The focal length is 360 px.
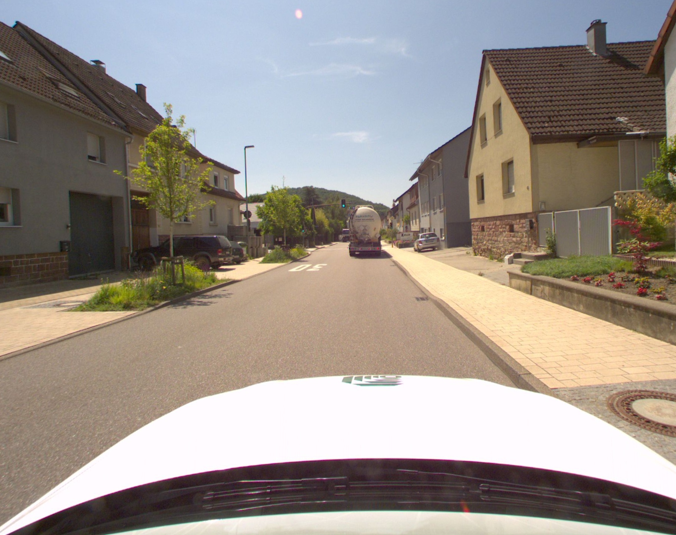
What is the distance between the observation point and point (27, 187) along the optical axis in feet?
44.7

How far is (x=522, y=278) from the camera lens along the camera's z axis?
314 inches

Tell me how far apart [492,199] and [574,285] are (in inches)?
449

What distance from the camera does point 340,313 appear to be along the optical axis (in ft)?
24.8

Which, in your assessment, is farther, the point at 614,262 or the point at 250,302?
the point at 250,302

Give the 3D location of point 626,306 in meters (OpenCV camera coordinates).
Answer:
(3.91, 0.53, 4.69)

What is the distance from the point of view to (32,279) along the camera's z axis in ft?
46.0

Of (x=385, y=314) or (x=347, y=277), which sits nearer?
(x=385, y=314)

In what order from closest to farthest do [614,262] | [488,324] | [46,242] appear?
[488,324] → [614,262] → [46,242]

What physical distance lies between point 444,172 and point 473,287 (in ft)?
64.3

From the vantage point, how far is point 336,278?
14.0 metres

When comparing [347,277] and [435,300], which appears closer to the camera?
[435,300]

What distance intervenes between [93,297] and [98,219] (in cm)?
871

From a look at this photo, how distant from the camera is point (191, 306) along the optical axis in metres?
9.27

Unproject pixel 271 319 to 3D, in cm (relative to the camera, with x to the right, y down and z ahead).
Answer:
(-125, 97, 731)

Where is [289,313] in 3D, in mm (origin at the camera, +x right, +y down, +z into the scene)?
(-950, 909, 7688)

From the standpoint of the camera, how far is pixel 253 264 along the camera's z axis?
23.0m

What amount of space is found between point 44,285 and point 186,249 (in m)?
5.58

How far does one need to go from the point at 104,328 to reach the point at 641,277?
9380 mm

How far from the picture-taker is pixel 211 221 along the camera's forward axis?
29.6 m

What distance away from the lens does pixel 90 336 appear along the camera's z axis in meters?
6.71

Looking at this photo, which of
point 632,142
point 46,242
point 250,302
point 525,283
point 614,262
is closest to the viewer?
point 614,262

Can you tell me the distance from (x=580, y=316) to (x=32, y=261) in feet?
55.7
